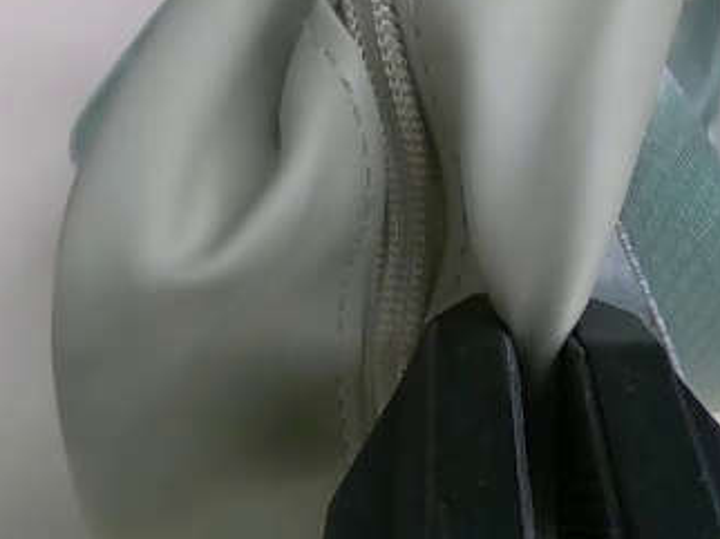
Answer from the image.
Q: Out of pixel (683, 329) and pixel (564, 408), which one is the farther away?
A: pixel (683, 329)
Q: What is the depth value of pixel (537, 159)?
A: 3.5 in
Q: Less than 9 in between the lens and pixel (296, 401)?
A: yes
